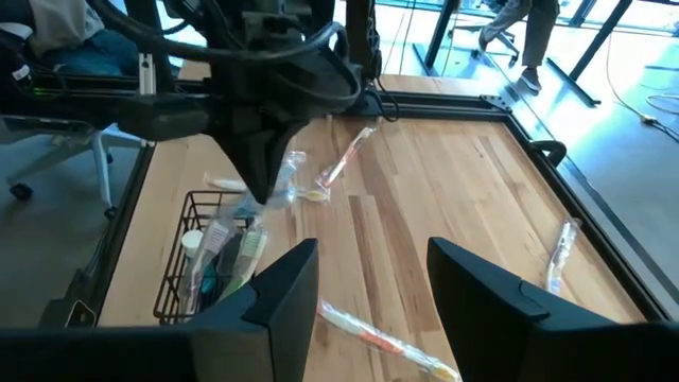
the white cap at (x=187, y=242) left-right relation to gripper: Left
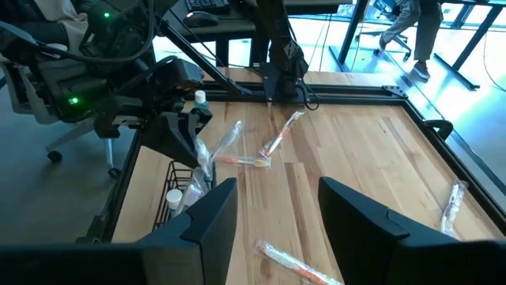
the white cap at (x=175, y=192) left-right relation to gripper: Left
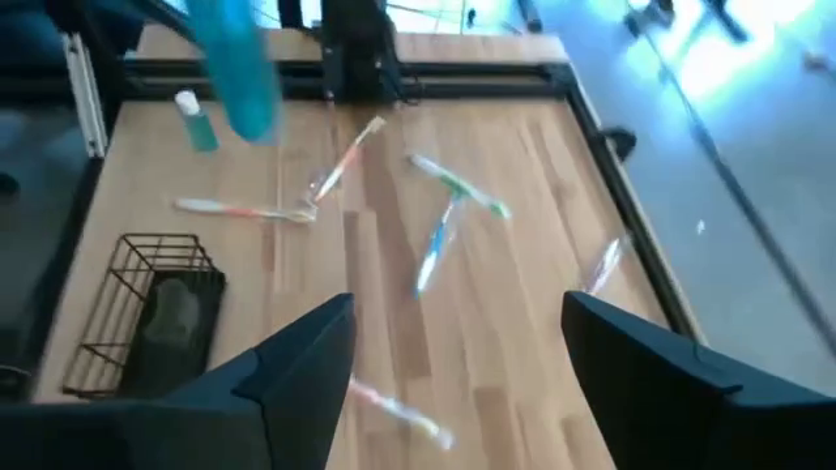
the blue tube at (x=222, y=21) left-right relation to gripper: Left
